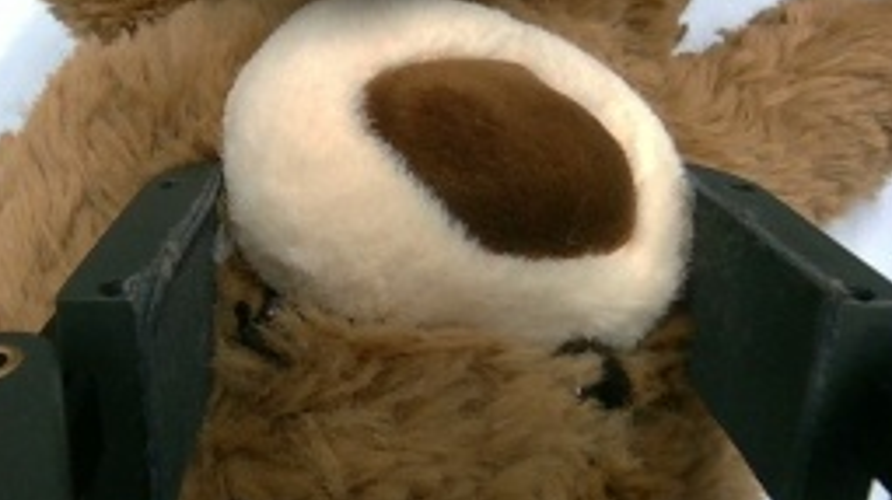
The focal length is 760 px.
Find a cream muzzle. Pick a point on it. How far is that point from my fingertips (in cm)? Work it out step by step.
Where the fingertips would meet: pixel (442, 214), depth ≈ 11.4 cm
Cream muzzle: pixel (459, 166), depth ≈ 8.9 cm
Forward = object depth - fingertip depth = 8.9 - 11.4 = -2.5 cm
Right of the fingertips ≈ 0.0 cm
Down from the fingertips ≈ -0.7 cm
Distance = sqrt(forward^2 + right^2 + down^2) = sqrt((-2.5)^2 + 0.0^2 + (-0.7)^2) = 2.6 cm
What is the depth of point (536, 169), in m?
0.089
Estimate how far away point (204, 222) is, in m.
0.087
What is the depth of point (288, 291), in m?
0.091
